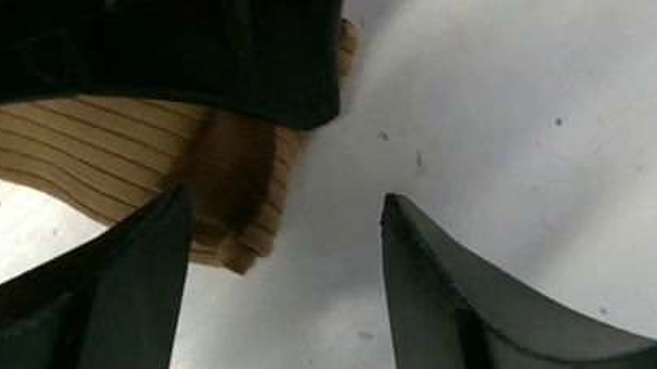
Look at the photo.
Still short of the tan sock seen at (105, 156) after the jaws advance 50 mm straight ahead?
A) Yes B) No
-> B
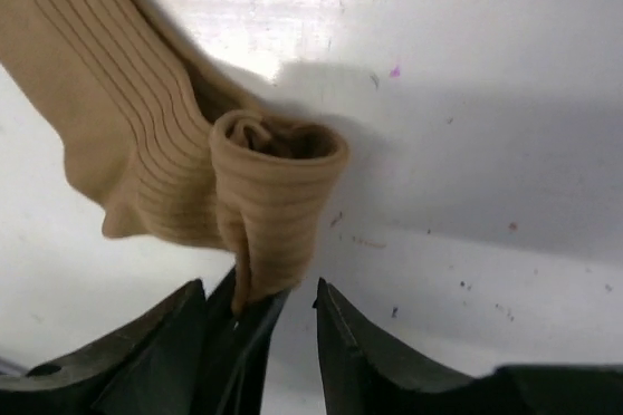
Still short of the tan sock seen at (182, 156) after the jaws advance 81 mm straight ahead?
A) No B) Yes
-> A
